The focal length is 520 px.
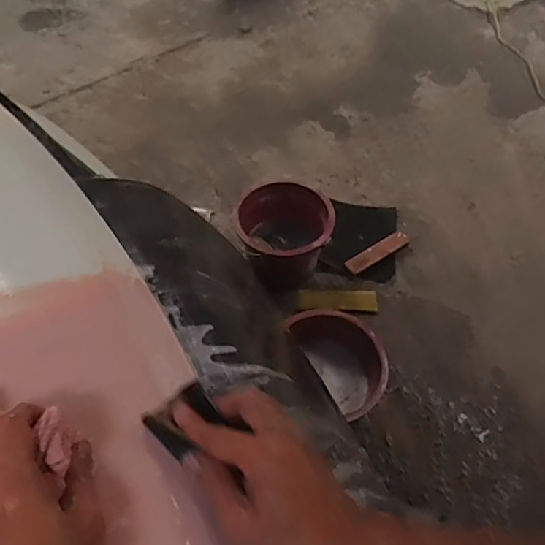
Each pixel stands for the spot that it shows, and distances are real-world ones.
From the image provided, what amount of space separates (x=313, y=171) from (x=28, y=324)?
64.18 inches

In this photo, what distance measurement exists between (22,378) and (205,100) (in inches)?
80.07

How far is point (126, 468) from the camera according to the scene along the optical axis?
1.172ft

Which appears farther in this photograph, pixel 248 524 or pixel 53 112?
pixel 53 112

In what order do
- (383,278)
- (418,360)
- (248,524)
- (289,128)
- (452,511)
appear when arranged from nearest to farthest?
(248,524) < (452,511) < (418,360) < (383,278) < (289,128)

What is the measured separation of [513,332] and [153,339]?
1.420 meters

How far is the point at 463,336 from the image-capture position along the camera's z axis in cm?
148.1

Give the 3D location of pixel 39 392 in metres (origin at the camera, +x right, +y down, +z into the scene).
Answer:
(-0.166, 0.086, 0.375)

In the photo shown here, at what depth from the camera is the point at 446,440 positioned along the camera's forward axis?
4.371 ft

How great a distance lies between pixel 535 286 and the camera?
1632 mm

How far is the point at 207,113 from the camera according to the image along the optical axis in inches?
86.63

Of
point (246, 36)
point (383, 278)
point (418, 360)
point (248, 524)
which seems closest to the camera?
point (248, 524)

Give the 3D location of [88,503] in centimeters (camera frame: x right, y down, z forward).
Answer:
(-10.7, 13.4, 30.4)

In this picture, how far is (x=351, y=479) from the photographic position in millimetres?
507

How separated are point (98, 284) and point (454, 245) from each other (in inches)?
57.59

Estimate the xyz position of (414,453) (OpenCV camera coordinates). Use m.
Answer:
(0.356, 0.454, 1.316)

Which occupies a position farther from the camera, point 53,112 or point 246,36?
point 246,36

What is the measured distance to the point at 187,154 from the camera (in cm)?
204.4

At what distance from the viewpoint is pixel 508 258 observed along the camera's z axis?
1688 millimetres

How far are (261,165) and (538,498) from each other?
51.67 inches

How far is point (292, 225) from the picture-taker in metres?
1.591

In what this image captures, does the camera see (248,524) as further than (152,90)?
No

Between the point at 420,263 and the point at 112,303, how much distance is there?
1368mm
